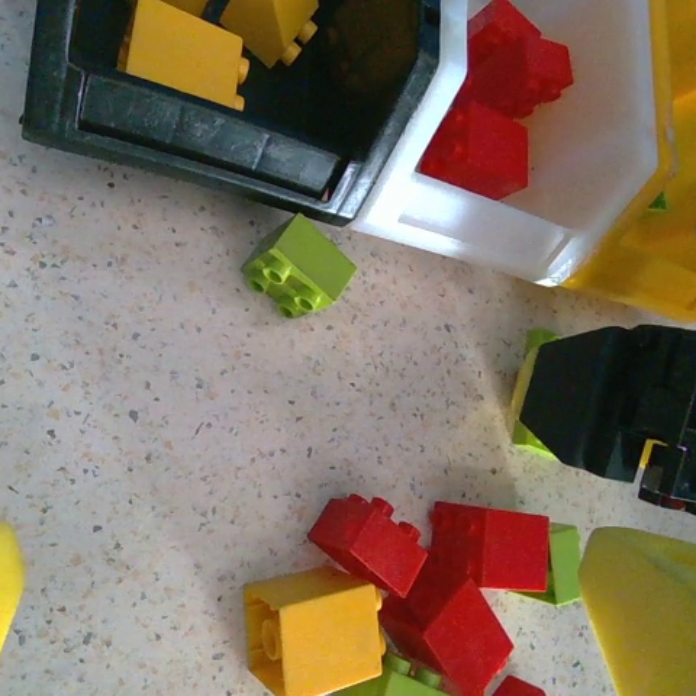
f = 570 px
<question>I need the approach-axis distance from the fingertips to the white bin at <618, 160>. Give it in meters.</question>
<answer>0.191 meters</answer>
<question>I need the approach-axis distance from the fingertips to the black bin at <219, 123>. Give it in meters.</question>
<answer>0.133 meters</answer>
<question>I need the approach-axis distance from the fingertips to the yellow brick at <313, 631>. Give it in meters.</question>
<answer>0.057 meters</answer>
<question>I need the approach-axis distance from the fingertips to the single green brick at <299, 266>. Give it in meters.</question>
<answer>0.129 meters</answer>
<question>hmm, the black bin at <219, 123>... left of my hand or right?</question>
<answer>left</answer>
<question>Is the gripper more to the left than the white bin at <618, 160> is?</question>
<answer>yes</answer>
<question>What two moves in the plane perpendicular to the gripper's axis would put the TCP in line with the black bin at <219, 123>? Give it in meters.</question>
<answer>left: 0.028 meters, up: 0.054 meters</answer>
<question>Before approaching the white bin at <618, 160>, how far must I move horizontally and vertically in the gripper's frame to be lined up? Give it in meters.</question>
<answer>right: 0.139 meters, up: 0.034 meters</answer>
